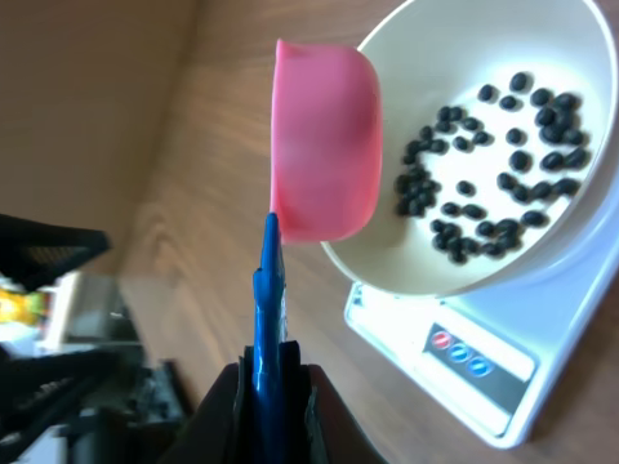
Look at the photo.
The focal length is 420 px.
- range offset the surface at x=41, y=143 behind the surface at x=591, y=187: 61.4cm
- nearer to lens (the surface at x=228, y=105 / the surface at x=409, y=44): the surface at x=409, y=44
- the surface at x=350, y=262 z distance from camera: 25.0cm
